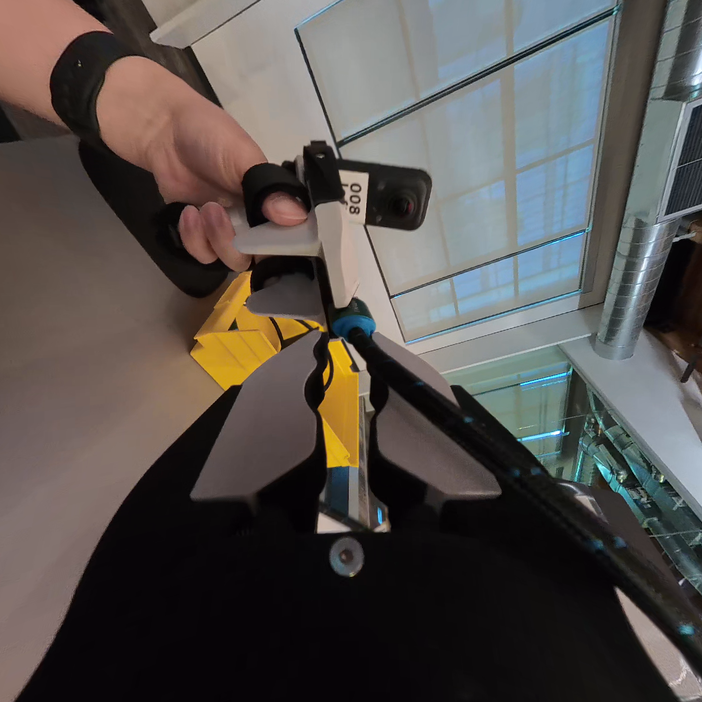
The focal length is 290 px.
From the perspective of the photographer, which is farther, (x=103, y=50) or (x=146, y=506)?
(x=103, y=50)

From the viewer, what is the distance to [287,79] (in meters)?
2.12

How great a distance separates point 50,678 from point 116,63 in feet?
0.85

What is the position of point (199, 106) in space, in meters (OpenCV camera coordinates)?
(-0.089, -0.143, 0.172)

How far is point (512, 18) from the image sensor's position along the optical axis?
2.00 metres

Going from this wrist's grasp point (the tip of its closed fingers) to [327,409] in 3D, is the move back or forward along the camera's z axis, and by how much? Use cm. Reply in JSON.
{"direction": "forward", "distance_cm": 42.2}

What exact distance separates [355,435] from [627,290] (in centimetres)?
314.5

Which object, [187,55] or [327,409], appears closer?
[327,409]

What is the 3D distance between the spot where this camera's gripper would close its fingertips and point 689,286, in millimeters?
4153

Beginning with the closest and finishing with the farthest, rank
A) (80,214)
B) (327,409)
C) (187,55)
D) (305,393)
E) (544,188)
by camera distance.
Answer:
(305,393), (80,214), (327,409), (187,55), (544,188)

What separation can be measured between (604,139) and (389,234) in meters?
1.83

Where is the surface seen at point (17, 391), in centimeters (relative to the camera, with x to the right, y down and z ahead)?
(-21.6, 2.6, 19.1)

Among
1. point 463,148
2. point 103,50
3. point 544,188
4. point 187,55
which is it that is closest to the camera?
point 103,50

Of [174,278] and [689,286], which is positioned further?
[689,286]

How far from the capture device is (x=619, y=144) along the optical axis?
240.0 cm

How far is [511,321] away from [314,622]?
4003 mm

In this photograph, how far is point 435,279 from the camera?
10.635ft

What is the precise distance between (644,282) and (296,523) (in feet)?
10.75

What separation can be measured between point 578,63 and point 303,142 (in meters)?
2.09

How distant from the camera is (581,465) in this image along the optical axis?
177.88 inches

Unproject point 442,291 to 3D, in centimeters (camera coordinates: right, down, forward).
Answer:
(104.4, -67.0, 334.3)

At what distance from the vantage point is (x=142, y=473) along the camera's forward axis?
25.0 centimetres

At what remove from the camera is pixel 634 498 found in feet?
11.09

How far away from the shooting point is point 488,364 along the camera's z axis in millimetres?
3683

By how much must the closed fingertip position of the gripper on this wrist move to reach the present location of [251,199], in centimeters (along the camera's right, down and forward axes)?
(-5.0, -7.2, 0.8)

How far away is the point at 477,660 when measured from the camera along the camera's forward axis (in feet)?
0.13

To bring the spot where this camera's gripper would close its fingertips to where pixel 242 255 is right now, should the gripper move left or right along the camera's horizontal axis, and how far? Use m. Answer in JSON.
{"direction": "left", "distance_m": 0.070}
